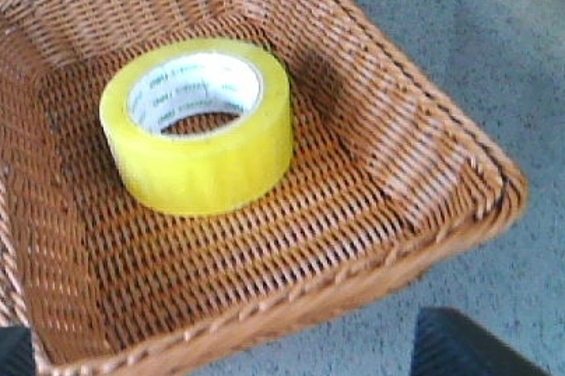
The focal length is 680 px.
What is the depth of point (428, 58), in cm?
48.6
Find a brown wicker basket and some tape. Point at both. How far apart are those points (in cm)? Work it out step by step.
Brown wicker basket: pixel (133, 294), depth ~ 36.2 cm
Tape: pixel (214, 171), depth ~ 36.9 cm
Gap across the image ~ 7.8 cm
Depth gap = 36.9 - 36.2 = 0.7 cm
Total distance = sqrt(gap across the image**2 + depth gap**2) = sqrt(7.8**2 + 0.7**2) = 7.8 cm
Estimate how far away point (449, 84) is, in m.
0.463
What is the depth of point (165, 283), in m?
0.365
